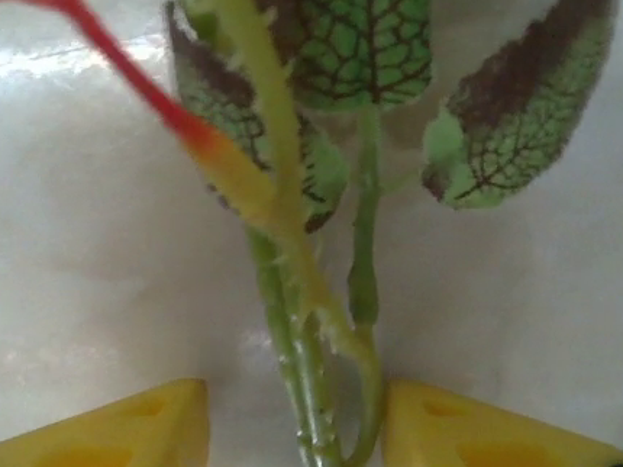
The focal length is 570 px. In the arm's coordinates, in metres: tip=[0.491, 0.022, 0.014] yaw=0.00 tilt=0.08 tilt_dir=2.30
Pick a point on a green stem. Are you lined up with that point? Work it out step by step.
Green stem: at (296, 341)
Going straight down, the gripper lands at: (295, 407)
Gap right in the image ≈ 0.001 m
Gap up in the image ≈ 0.017 m
Image right, in the arm's axes = (cos(yaw), sin(yaw)) = (cos(0.00), sin(0.00)) = (1.000, 0.000)
Image up, in the arm's axes = (-sin(yaw), cos(yaw)) = (0.000, 1.000)
Move = gap right × image right + gap up × image up = 0.001 × (1.000, 0.000) + 0.017 × (0.000, 1.000) = (0.001, 0.017) m
New position = tip + move = (0.491, 0.022) + (0.001, 0.017) = (0.492, 0.039) m
Length of the move = √(0.001² + 0.017²) = 0.017 m
Lined up (within 0.02 m)? 0.017 < 0.02, so yes
